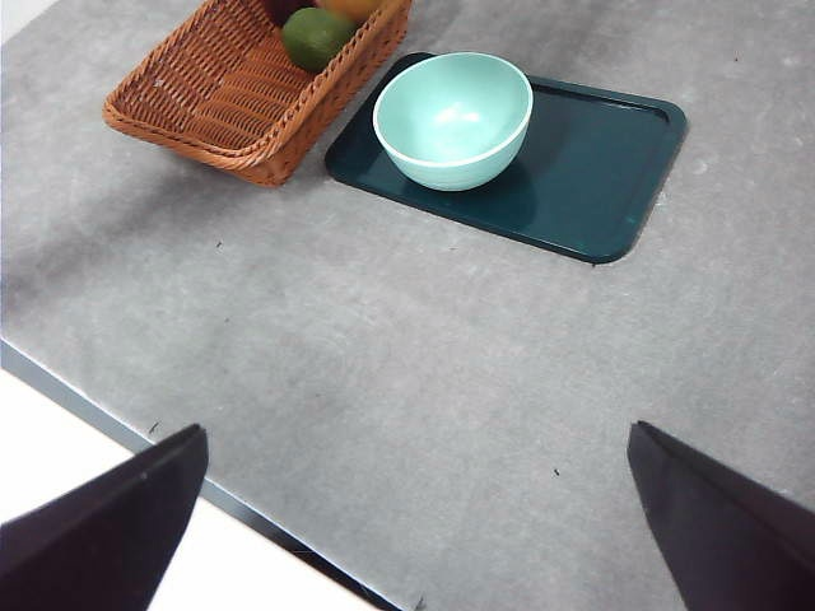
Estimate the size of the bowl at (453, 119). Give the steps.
Physical size ~ 11.9 cm
Edge pixels: (394, 163), (522, 73)
Apparent size = sqrt((522 - 394)**2 + (163 - 73)**2) = 156 px
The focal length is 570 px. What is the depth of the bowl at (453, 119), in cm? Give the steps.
Depth = focal length * physical size / apparent size = 570 * 11.9 / 156 = 43.5 cm
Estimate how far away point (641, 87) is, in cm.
48.7
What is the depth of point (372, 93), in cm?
54.0
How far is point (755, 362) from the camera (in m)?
0.35
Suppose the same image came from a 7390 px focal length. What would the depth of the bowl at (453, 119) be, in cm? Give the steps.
Depth = focal length * physical size / apparent size = 7390 * 11.9 / 156 = 563.7 cm
